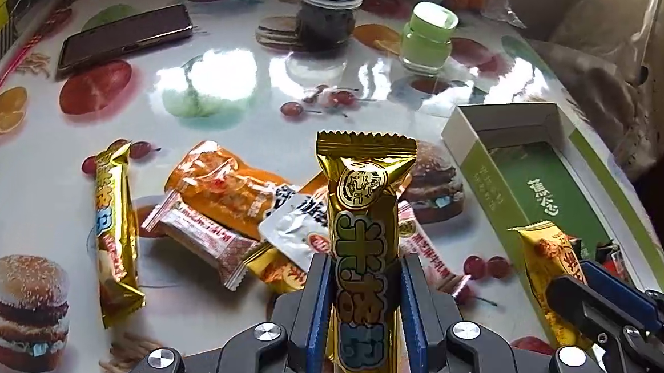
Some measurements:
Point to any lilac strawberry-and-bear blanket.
I can't find the lilac strawberry-and-bear blanket in this picture.
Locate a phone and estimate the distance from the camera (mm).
(x=125, y=38), 298 mm
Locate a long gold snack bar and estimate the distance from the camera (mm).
(x=365, y=226), 114 mm
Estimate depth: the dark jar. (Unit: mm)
About 342 mm
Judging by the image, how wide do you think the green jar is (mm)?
About 53 mm
